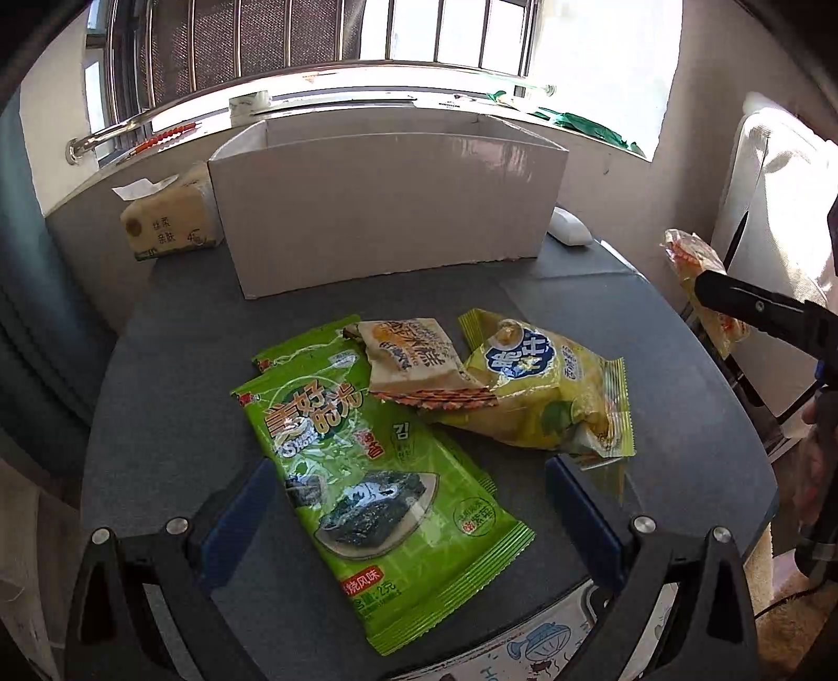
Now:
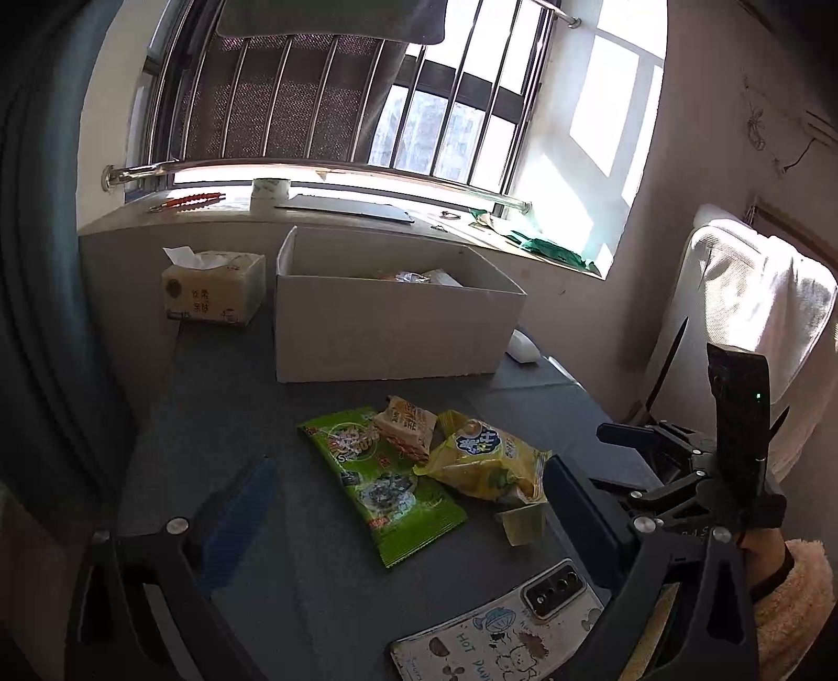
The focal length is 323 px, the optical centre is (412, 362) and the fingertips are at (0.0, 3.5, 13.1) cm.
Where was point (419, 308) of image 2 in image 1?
[420, 177]
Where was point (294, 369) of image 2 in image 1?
[263, 279]
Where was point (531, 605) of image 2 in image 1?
[595, 615]
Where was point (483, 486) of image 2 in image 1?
[533, 430]
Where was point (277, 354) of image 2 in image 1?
[235, 264]
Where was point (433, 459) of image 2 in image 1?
[450, 396]
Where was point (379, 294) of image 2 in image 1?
[359, 159]
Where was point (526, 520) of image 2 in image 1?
[601, 481]
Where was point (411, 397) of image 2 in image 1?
[416, 303]
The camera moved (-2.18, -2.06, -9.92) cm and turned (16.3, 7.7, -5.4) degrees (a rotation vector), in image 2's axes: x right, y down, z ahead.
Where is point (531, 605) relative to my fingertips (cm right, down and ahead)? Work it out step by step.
In image 1: (595, 615)
Lens distortion: too large to triangulate
Depth ≈ 17.0 cm
Right of the camera ≈ 8.5 cm
Down from the camera ≈ 17.4 cm
Offset = (right, down, depth) - fingertips = (8.5, 17.4, 17.0) - (0.0, 3.5, 13.1) = (8.5, 13.9, 3.9) cm
Is that point where the fingertips would close? no
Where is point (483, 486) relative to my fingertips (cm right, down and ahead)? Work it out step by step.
In image 1: (533, 430)
Lens distortion: too large to triangulate
Depth ≈ 23.8 cm
Right of the camera ≈ 5.6 cm
Down from the camera ≈ 9.8 cm
Offset = (right, down, depth) - fingertips = (5.6, 9.8, 23.8) - (0.0, 3.5, 13.1) = (5.6, 6.3, 10.7) cm
Is that point where the fingertips would close? no
